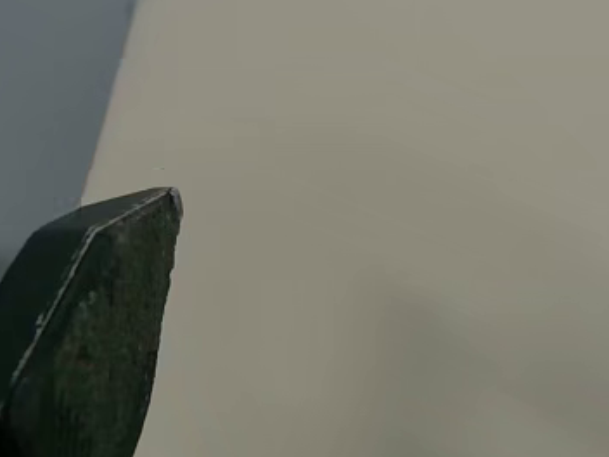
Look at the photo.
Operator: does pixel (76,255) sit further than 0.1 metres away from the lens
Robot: no
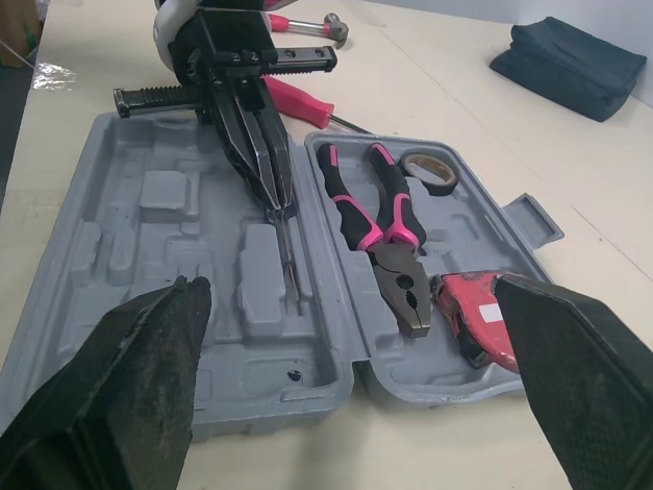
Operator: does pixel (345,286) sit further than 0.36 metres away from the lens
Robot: no
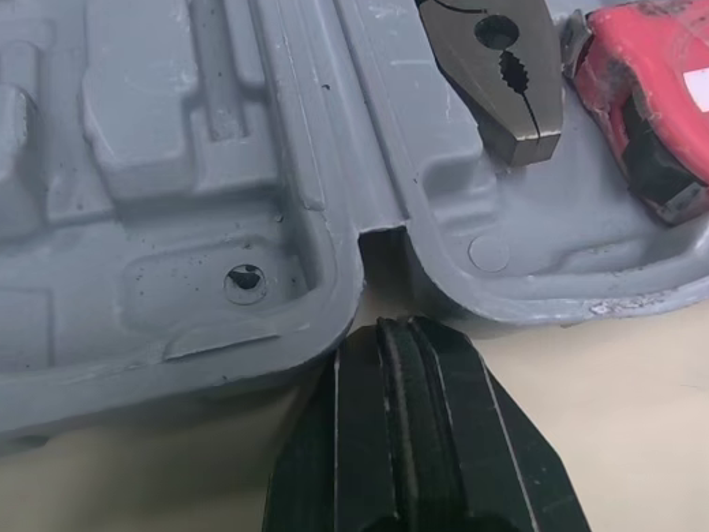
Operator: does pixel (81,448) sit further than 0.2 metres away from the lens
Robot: no
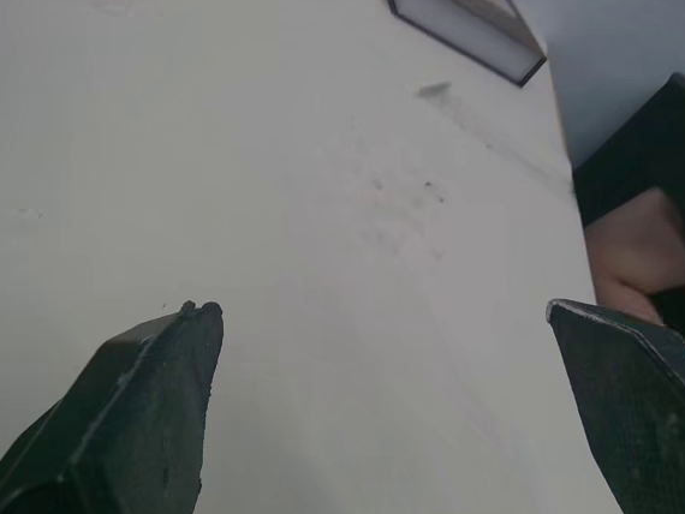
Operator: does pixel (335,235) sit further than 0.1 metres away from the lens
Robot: yes
